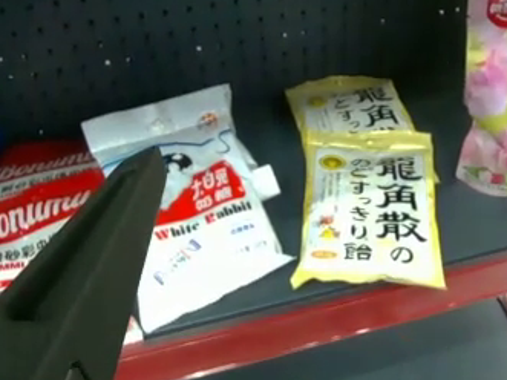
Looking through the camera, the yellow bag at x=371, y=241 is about 0.448 metres away.
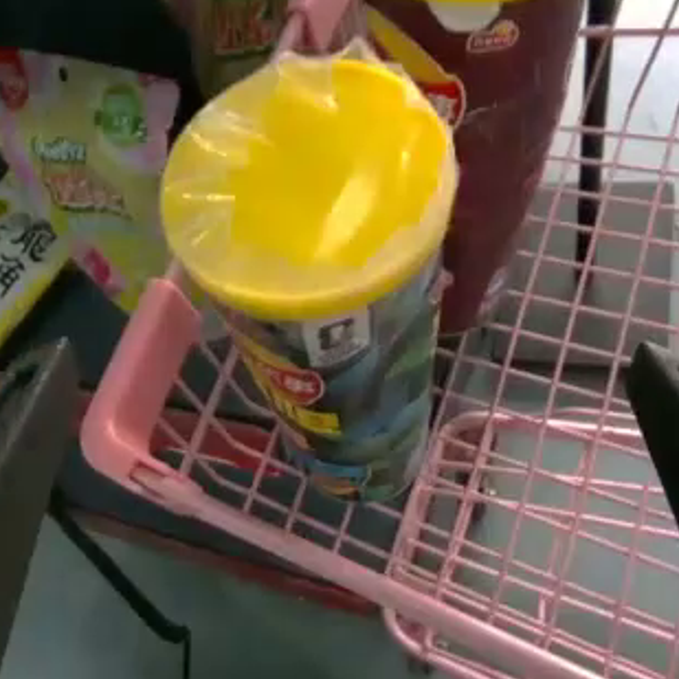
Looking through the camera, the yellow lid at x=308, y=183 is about 0.157 metres away.
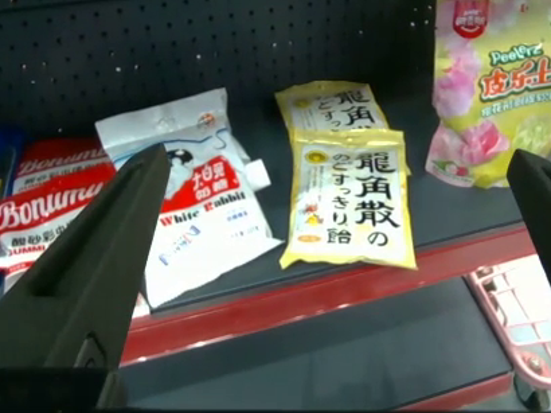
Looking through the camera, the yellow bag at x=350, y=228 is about 0.445 metres away.
